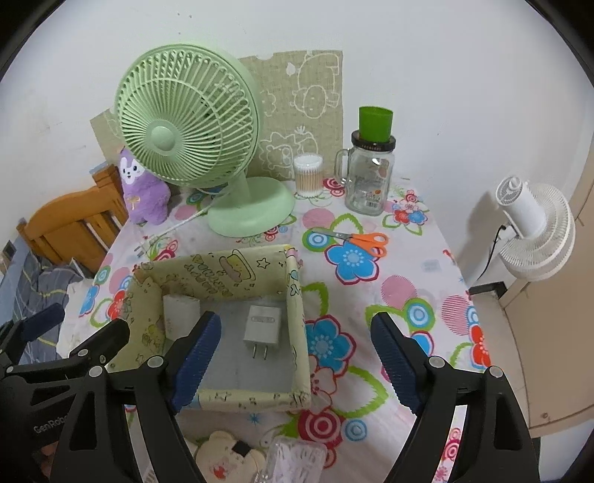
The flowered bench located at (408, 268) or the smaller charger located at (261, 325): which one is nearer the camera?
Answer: the smaller charger
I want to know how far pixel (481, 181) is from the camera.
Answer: Estimated at 18.5 in.
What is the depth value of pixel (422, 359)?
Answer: 2.8 in or so.
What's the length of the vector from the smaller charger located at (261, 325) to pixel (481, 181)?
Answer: It's about 26.7 in.
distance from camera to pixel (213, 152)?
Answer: It's about 9.2 in away.
